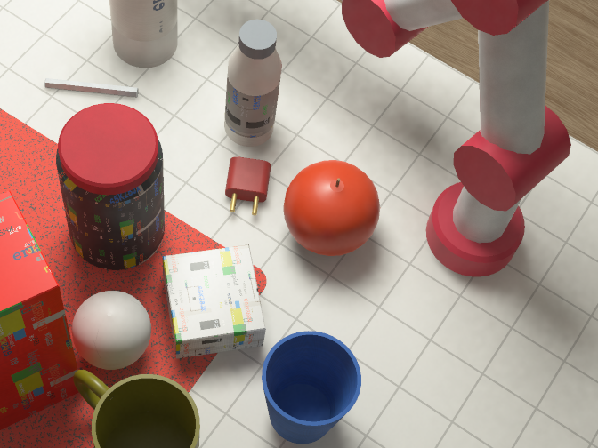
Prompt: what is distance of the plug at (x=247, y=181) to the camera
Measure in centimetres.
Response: 96.0 centimetres

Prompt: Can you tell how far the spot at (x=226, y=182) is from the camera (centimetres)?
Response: 96.6 centimetres

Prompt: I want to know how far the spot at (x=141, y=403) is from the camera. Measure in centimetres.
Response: 84.7 centimetres

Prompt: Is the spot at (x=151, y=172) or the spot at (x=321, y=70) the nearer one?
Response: the spot at (x=151, y=172)

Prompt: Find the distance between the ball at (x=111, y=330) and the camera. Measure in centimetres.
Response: 84.0 centimetres

